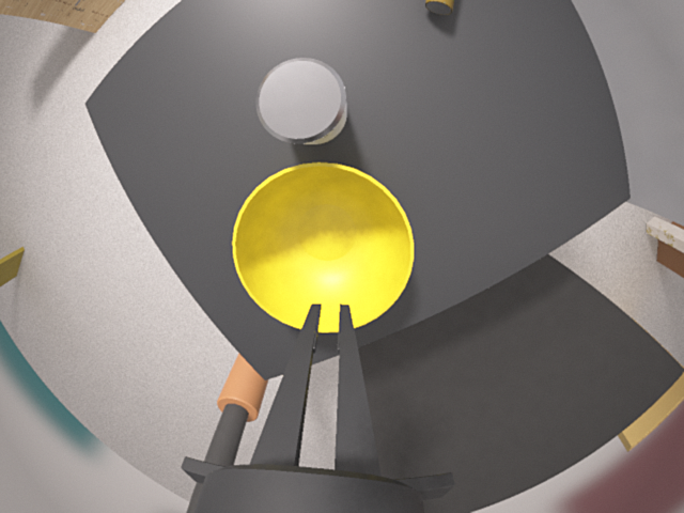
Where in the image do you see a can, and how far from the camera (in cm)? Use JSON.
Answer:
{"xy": [302, 102], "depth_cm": 19.4}

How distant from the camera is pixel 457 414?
1.724 ft

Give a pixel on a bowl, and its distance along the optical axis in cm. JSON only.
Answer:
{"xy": [323, 245], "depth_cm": 35.3}

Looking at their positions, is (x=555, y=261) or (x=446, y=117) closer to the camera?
(x=446, y=117)

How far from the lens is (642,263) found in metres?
1.030

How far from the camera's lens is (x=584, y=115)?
266 mm

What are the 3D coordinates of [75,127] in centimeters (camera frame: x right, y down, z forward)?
(-133.4, -64.4, 82.2)

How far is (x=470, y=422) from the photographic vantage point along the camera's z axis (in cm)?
48.8

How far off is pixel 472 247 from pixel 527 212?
3.92 inches

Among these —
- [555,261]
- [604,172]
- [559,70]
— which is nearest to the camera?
[559,70]

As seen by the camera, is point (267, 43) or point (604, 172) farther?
point (604, 172)

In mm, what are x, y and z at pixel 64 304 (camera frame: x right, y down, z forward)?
(-1964, 337, 1249)

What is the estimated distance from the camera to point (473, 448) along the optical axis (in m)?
0.431

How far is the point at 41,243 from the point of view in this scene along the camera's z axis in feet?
3.515

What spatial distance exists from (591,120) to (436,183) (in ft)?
0.970

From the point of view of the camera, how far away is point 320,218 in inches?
13.38

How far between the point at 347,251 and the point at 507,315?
0.598 meters

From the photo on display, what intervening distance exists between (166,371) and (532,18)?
2069 millimetres

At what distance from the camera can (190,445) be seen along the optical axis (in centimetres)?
177.8
